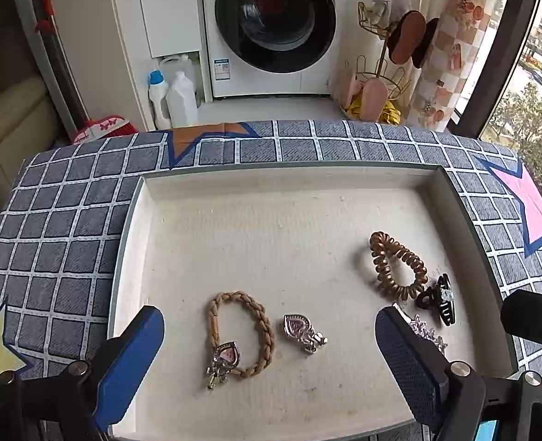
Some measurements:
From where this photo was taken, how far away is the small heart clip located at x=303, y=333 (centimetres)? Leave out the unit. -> 18
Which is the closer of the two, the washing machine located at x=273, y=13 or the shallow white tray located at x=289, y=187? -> shallow white tray
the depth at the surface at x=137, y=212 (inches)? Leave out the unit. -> 9
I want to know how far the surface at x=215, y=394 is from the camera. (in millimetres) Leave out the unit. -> 165
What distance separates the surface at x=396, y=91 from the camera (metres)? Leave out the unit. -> 1.22
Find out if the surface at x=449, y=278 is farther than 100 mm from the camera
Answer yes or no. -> yes
